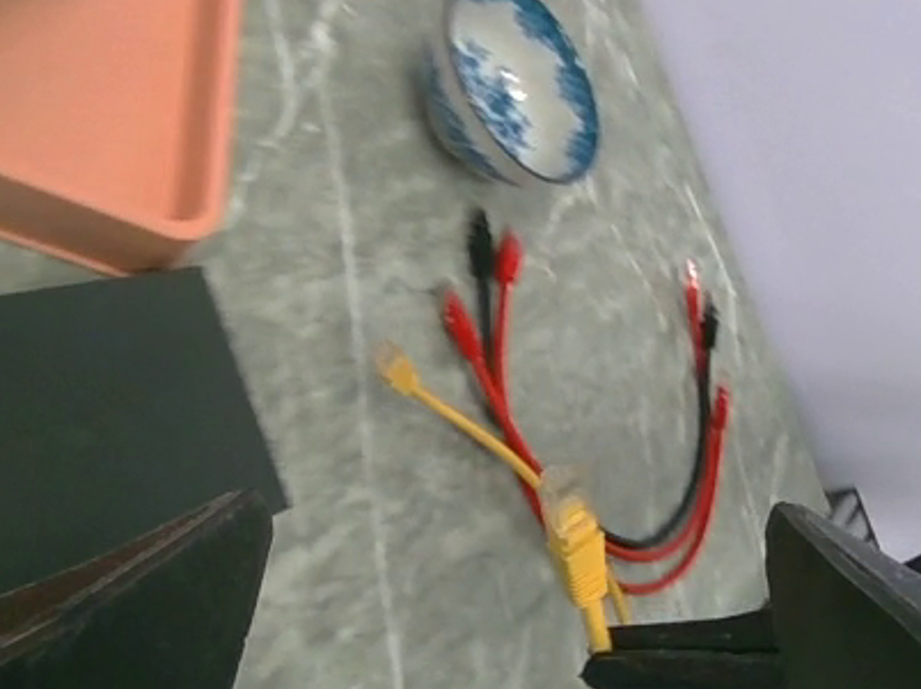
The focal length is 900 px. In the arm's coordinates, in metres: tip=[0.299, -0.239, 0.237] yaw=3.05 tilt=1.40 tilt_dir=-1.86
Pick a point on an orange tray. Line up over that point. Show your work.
Orange tray: pixel (42, 106)
Where the gripper would land: (11, 650)
Offset right in the picture ≈ -0.042 m (measured in the arm's xy plane; from this camera angle, the point appears right of the landing spot)
Offset up in the picture ≈ 0.184 m
Picture right, in the arm's axes = (cos(yaw), sin(yaw)) = (cos(3.05), sin(3.05)) = (-0.996, 0.091)
Picture up, in the arm's axes = (-sin(yaw), cos(yaw)) = (-0.091, -0.996)
Move = offset right · picture right + offset up · picture up = -0.042 · (-0.996, 0.091) + 0.184 · (-0.091, -0.996) = (0.025, -0.187) m
Goal = tip + move = (0.299, -0.239) + (0.025, -0.187) = (0.324, -0.426) m
Distance to move = √(0.025² + (-0.187)²) = 0.189 m
Already lined up (within 0.02 m)? 0.189 ≥ 0.02, so no
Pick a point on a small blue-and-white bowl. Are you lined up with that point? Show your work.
Small blue-and-white bowl: pixel (512, 101)
Where the gripper would land: (11, 650)
Offset right in the picture ≈ 0.185 m
Offset up in the picture ≈ 0.340 m
Picture right, in the arm's axes = (cos(yaw), sin(yaw)) = (cos(3.05), sin(3.05)) = (-0.996, 0.091)
Picture up, in the arm's axes = (-sin(yaw), cos(yaw)) = (-0.091, -0.996)
Move = offset right · picture right + offset up · picture up = 0.185 · (-0.996, 0.091) + 0.340 · (-0.091, -0.996) = (-0.215, -0.322) m
Goal = tip + move = (0.299, -0.239) + (-0.215, -0.322) = (0.084, -0.561) m
Distance to move = √((-0.215)² + (-0.322)²) = 0.387 m
Lined up (within 0.02 m)? 0.387 ≥ 0.02, so no
